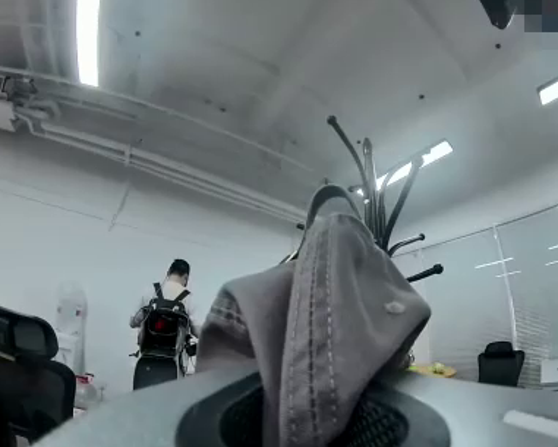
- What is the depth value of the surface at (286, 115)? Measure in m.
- 2.94 meters
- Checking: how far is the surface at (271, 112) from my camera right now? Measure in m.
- 2.93 meters
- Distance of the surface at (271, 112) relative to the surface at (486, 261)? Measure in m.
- 3.45 meters
